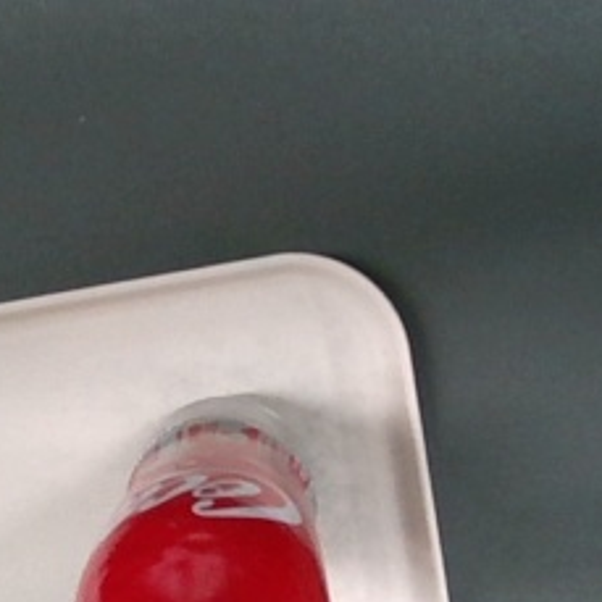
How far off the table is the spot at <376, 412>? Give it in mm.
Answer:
0
